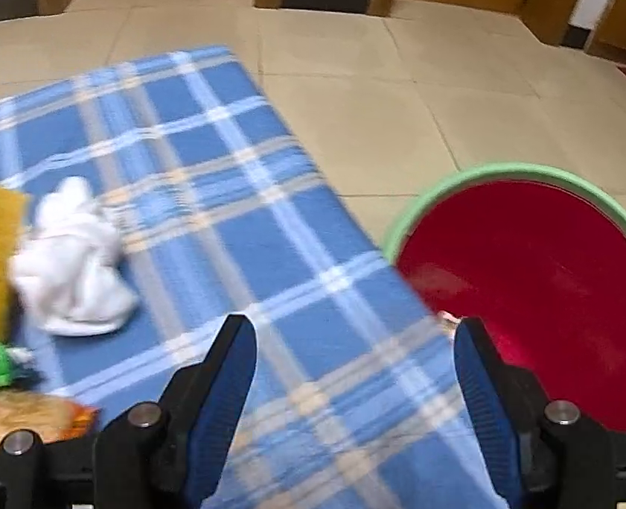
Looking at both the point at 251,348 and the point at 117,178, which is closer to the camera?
the point at 251,348

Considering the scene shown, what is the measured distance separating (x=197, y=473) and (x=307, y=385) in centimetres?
13.2

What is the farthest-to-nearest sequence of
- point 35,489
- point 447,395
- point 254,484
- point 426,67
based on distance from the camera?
point 426,67, point 447,395, point 254,484, point 35,489

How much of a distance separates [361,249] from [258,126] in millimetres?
118

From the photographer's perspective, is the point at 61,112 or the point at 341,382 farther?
the point at 61,112

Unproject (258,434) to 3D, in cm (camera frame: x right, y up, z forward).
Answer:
(-2.5, -7.8, 18.7)

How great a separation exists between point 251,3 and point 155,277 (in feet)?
5.481

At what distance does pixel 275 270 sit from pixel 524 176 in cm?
22.0

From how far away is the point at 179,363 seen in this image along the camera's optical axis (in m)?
0.202

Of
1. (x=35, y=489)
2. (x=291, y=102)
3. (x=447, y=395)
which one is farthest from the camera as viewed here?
(x=291, y=102)

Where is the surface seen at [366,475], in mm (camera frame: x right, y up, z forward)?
(21, -96, 181)

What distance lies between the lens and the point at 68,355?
7.66 inches

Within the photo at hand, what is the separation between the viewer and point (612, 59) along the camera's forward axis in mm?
1872

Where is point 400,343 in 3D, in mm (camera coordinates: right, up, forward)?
(43, -45, 220)

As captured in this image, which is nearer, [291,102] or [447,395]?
[447,395]

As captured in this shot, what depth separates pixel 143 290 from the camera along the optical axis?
0.220 metres

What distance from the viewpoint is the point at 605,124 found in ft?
4.756

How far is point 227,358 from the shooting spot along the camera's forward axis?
0.103 m

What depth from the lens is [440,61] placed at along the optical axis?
1.491m

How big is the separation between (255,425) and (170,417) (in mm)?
117

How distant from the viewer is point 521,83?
1504 millimetres

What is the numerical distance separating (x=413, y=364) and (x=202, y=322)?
103mm

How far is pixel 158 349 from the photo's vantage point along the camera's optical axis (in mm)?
204
